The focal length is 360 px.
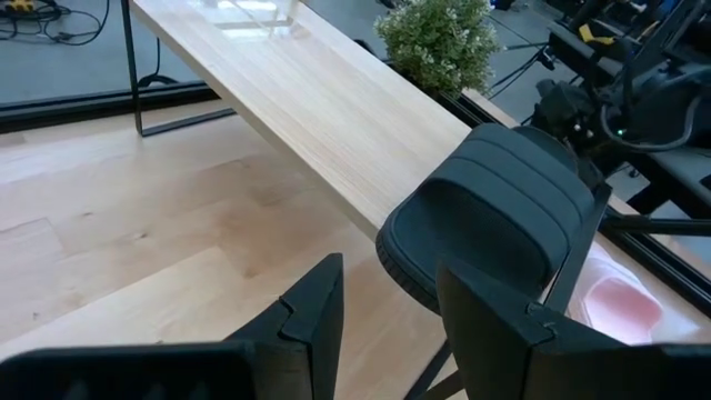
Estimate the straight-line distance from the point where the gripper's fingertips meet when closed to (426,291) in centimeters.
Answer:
6.4

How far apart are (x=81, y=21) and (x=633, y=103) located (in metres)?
2.390

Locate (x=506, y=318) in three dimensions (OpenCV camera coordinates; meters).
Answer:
(0.028, 0.021, 0.067)

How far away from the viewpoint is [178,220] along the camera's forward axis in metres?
0.340

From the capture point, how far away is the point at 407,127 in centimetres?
32.0

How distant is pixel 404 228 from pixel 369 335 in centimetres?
18.3

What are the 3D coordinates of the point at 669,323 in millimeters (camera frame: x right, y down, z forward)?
(436, 169, 500)

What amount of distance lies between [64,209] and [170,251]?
0.314 ft

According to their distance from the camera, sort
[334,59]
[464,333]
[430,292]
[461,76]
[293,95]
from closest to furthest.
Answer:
[464,333]
[430,292]
[293,95]
[334,59]
[461,76]

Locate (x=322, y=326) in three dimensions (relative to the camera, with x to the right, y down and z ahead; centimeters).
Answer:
(-0.7, 2.3, 6.8)

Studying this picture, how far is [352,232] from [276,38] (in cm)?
21.4

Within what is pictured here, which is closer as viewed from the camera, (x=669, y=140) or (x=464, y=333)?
(x=464, y=333)

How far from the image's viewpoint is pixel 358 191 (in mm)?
242

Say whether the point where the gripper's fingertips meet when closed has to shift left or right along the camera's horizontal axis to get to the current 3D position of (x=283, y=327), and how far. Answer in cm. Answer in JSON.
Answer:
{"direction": "left", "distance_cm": 2.3}

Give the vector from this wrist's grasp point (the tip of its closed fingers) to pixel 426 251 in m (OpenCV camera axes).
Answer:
(0.023, 0.005, 0.068)

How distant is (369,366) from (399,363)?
3.0 cm

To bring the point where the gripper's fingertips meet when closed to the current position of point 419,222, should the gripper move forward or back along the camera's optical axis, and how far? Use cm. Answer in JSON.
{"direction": "forward", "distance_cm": 7.6}

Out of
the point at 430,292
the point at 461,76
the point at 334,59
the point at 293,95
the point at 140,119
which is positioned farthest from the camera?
the point at 461,76

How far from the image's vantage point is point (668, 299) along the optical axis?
54.1cm

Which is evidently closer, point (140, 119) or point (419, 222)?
point (419, 222)

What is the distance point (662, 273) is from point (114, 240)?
75.3 cm

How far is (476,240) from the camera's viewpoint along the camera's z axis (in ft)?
0.581

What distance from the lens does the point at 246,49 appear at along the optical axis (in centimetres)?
30.1

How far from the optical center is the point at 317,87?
1.009ft

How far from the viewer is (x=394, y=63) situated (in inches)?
20.90

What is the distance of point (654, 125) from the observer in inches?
14.18
